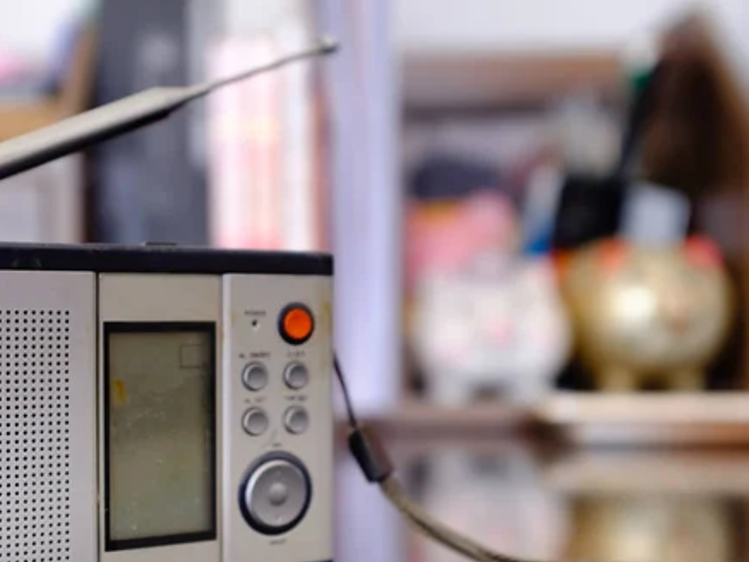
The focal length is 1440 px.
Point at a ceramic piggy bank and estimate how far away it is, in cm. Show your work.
Pixel: (648, 312)
Edges: (569, 305), (731, 319)
Size in pixels = √((731 − 569)² + (319 − 305)²) = 163 px
Physical size ≈ 9.2 cm
Depth = focal length × physical size ÷ size in pixels = 1440 × 9.2 ÷ 163 = 81.3 cm
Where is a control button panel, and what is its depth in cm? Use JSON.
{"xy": [275, 418], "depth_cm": 40.6}
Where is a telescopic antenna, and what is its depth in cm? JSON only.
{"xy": [11, 156], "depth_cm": 39.4}
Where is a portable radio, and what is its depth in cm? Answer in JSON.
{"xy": [24, 413], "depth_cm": 37.9}
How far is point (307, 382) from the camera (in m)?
0.411
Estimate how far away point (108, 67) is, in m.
0.856
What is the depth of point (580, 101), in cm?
90.8
